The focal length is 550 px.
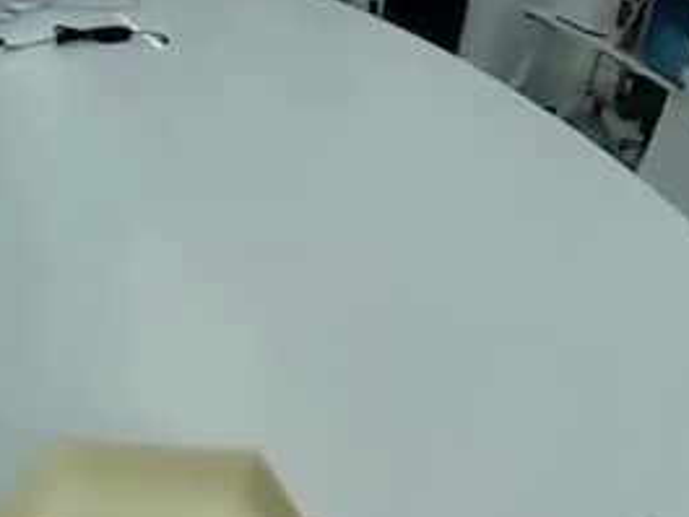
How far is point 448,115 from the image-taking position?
832mm

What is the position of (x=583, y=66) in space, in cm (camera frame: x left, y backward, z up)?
(-140.8, -275.2, 104.9)

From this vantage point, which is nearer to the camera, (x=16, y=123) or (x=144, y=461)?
(x=144, y=461)

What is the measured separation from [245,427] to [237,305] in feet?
0.371

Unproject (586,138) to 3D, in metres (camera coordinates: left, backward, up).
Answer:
(-0.459, -0.931, 0.217)

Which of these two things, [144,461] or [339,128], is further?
[339,128]

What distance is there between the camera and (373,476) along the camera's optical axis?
333mm

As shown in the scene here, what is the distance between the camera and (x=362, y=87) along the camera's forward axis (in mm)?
851

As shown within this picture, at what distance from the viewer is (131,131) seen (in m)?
0.608

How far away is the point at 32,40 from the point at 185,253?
0.661 metres

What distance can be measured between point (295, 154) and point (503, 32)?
230.3cm

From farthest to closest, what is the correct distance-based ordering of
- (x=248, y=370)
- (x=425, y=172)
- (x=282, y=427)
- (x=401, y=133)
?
1. (x=401, y=133)
2. (x=425, y=172)
3. (x=248, y=370)
4. (x=282, y=427)

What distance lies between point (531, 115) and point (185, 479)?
2.896ft

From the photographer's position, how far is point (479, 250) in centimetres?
56.1

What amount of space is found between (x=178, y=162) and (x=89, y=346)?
10.70 inches

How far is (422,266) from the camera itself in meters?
0.514

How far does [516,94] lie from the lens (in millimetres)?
1019

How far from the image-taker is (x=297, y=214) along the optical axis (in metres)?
0.534

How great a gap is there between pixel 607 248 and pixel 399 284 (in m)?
0.327

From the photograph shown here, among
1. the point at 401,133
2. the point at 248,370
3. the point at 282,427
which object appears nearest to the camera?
the point at 282,427

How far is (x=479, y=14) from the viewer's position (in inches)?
97.58

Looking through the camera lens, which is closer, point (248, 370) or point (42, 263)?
point (248, 370)

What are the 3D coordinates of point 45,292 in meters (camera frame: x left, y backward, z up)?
(0.231, -0.382, -0.025)
